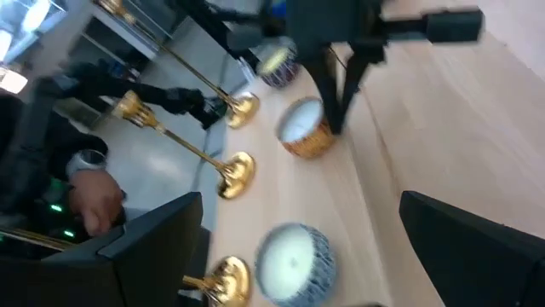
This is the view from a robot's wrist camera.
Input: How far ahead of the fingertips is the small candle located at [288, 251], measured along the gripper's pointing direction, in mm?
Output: about 73 mm
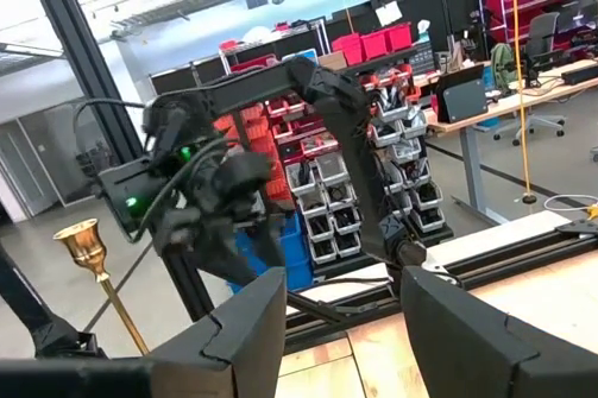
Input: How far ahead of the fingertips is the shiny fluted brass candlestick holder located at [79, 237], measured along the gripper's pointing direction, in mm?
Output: about 151 mm
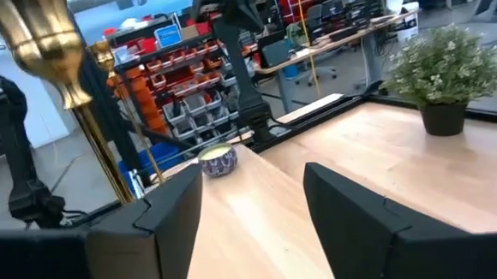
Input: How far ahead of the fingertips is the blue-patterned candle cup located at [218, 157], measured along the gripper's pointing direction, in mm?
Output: about 285 mm
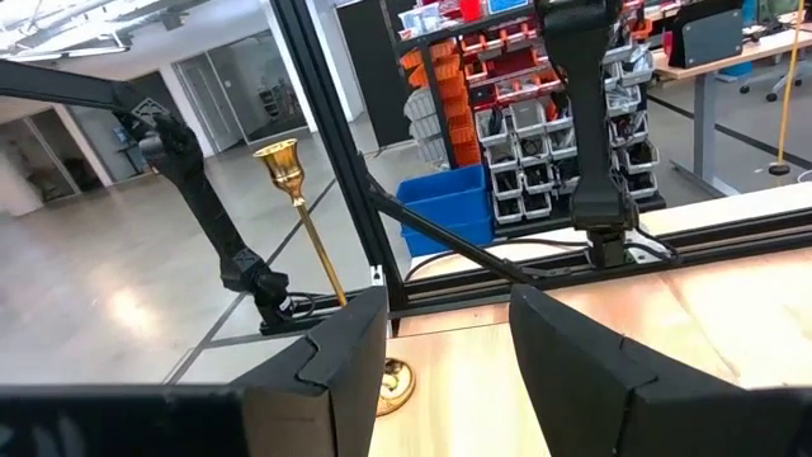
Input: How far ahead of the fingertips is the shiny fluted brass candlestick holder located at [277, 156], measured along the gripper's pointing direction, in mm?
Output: about 184 mm
